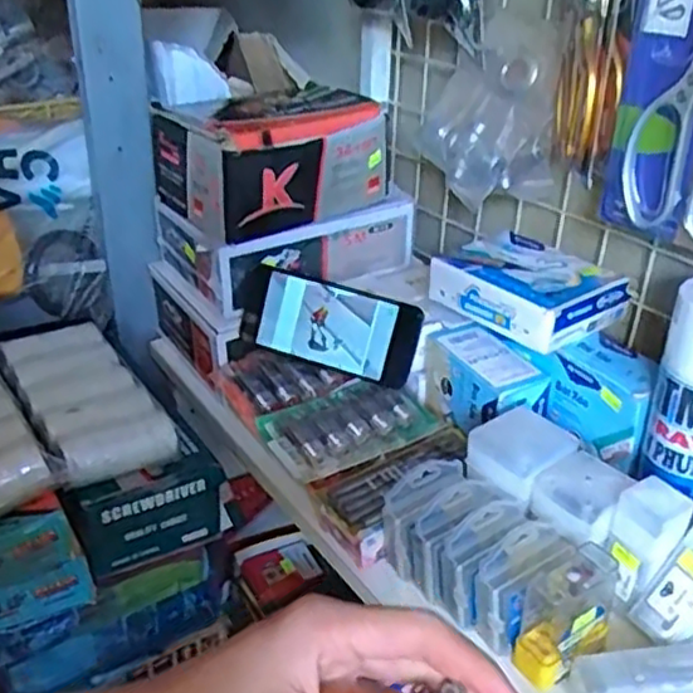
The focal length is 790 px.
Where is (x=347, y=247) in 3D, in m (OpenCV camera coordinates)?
(0.001, -0.097, 0.784)

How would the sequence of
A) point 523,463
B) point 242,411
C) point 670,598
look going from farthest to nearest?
1. point 242,411
2. point 523,463
3. point 670,598

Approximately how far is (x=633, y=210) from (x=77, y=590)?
0.510 meters

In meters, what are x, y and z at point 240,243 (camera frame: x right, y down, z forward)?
(-0.094, -0.091, 0.708)

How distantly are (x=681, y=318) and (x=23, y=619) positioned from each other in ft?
1.734

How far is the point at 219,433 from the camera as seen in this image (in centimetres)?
95.6

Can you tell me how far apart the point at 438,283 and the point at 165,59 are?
363 mm

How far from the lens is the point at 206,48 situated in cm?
106.2

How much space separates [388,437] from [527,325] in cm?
14.6

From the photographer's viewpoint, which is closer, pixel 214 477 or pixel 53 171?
pixel 214 477

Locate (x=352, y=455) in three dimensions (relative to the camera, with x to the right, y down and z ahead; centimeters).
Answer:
(0.5, 8.9, 64.0)

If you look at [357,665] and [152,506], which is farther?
[152,506]

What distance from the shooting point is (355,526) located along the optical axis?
0.590 m

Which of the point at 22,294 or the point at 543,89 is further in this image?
the point at 22,294

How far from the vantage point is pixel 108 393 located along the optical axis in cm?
67.4

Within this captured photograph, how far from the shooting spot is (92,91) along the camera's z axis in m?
0.792

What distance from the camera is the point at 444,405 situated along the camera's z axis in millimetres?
718

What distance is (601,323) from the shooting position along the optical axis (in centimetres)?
67.3

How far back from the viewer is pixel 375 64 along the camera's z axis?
35.10 inches

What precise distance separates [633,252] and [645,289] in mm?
46

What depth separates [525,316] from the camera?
2.144 ft

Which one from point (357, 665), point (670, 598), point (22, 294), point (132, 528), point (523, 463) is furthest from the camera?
point (22, 294)

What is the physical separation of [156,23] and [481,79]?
56.2 cm
